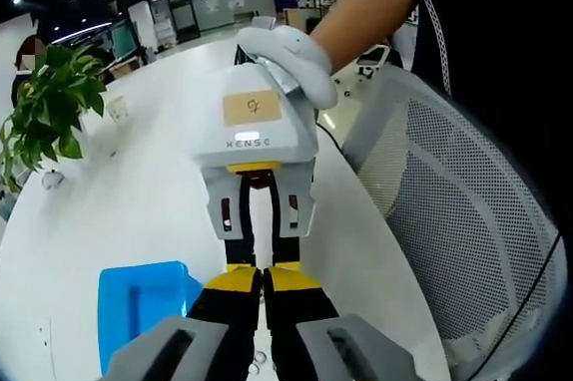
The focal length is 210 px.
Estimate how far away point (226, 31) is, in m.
5.016
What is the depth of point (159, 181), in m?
0.346
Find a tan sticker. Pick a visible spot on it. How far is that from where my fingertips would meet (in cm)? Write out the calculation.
Where the fingertips would meet: pixel (266, 270), depth ≈ 11.6 cm
Tan sticker: pixel (260, 106), depth ≈ 8.9 cm
Forward = object depth − fingertip depth = 8.9 − 11.6 = -2.7 cm
Right of the fingertips ≈ -0.4 cm
Down from the fingertips ≈ -8.7 cm
Straight-line distance = √(forward² + right² + down²) = √((-2.7)² + (-0.4)² + (-8.7)²) = 9.1 cm
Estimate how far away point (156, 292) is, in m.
0.204
